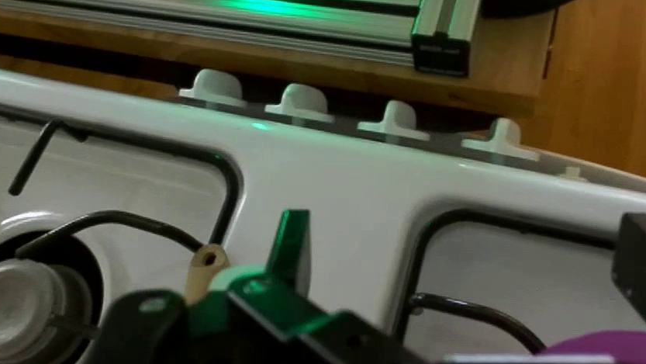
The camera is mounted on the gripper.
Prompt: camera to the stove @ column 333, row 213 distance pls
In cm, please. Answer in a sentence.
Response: The depth of the stove @ column 333, row 213 is 31.1 centimeters.

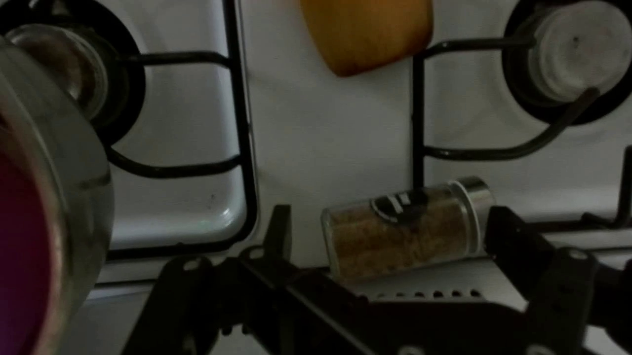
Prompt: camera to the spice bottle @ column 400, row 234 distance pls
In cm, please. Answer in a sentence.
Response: The depth of the spice bottle @ column 400, row 234 is 18.1 centimeters.

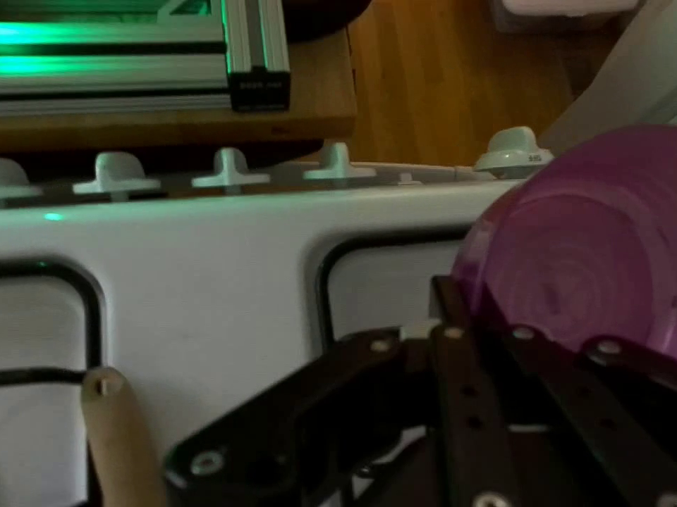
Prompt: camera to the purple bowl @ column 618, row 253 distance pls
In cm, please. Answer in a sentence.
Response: The depth of the purple bowl @ column 618, row 253 is 21.2 centimeters.

